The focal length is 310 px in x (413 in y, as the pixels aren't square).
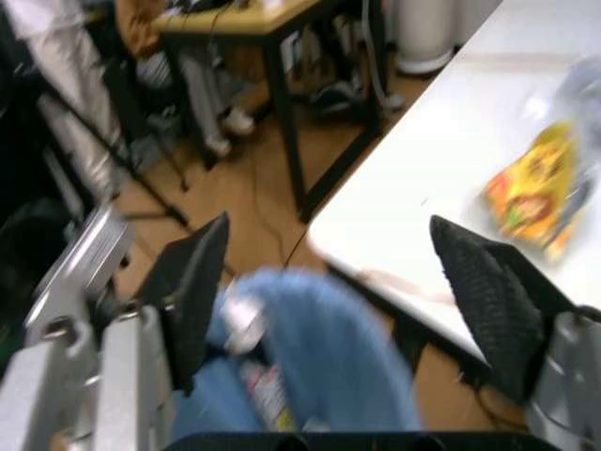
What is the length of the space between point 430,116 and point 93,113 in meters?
2.168

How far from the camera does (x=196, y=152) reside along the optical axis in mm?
2270

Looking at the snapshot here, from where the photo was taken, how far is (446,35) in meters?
2.186

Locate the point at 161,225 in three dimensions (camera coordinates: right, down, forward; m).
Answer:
(-0.818, 0.002, 1.797)

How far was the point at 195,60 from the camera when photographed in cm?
175.3

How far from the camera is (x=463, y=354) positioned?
241 mm

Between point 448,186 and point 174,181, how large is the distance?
2.027 m

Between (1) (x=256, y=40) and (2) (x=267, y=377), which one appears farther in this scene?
(1) (x=256, y=40)

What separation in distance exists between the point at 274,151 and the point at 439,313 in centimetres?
190.0

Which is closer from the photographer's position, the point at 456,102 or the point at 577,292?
the point at 577,292

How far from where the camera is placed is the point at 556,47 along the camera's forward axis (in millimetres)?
478

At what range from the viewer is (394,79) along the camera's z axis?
94.50 inches

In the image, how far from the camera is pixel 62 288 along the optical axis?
0.638ft

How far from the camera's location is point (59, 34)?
1733mm

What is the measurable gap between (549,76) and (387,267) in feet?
1.190

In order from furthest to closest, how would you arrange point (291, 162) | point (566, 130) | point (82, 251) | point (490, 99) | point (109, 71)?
point (109, 71) → point (291, 162) → point (490, 99) → point (566, 130) → point (82, 251)

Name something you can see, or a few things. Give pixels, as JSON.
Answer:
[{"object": "blue bag", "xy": [329, 357]}]

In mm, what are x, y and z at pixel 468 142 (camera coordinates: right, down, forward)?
(214, -79, 383)
